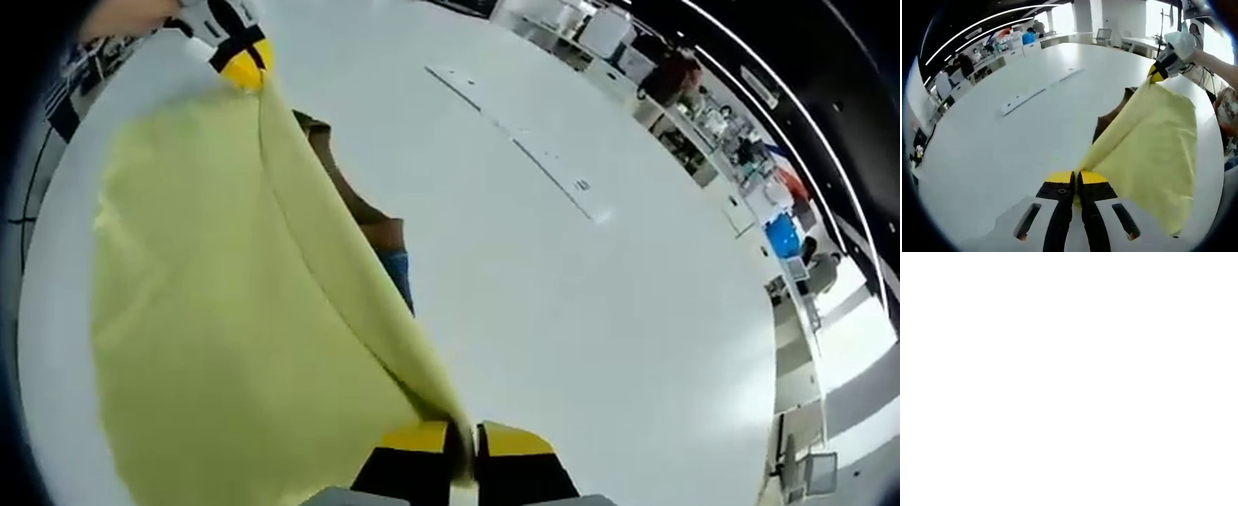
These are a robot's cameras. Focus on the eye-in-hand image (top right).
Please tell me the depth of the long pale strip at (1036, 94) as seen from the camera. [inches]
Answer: 10.3 in
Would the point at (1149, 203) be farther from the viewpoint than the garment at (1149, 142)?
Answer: no
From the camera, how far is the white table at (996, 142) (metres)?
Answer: 0.174 m
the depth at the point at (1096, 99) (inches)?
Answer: 8.9 in
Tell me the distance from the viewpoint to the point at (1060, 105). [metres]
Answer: 0.223 m
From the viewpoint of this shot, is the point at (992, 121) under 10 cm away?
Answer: no
